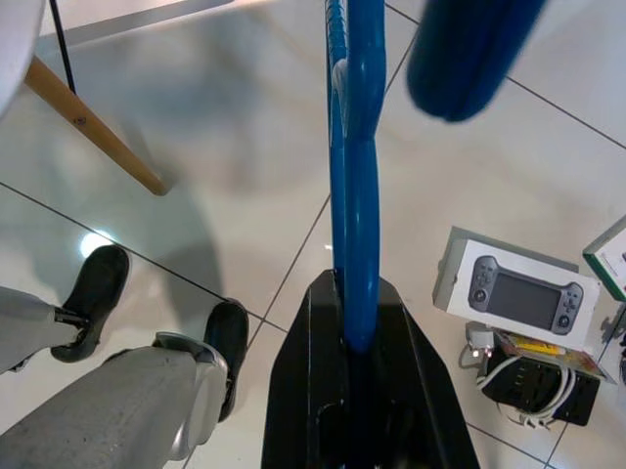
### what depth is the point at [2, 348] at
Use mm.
Roughly 401 mm from the viewpoint.

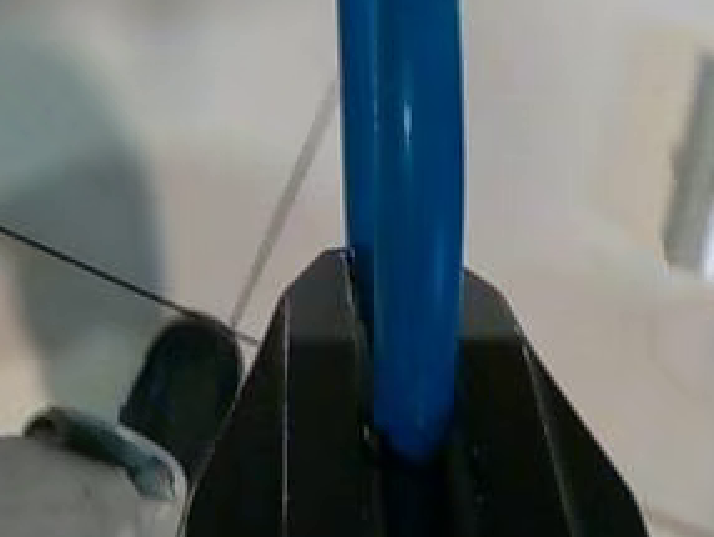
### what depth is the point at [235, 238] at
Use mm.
Roughly 646 mm from the viewpoint.

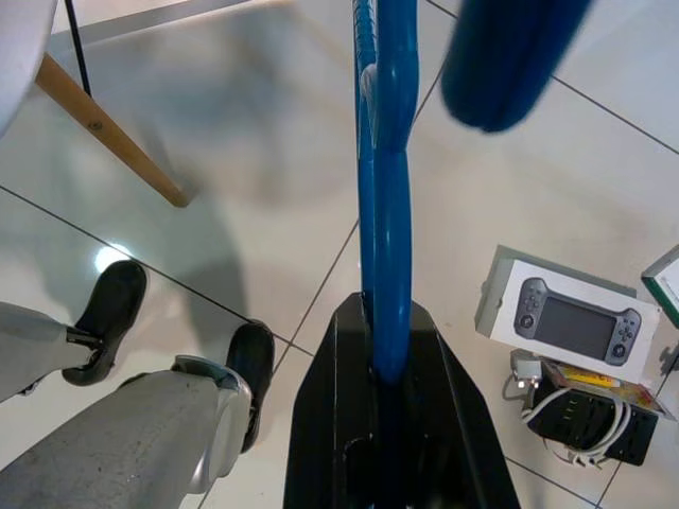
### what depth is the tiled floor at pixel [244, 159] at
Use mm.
Roughly 624 mm from the viewpoint.

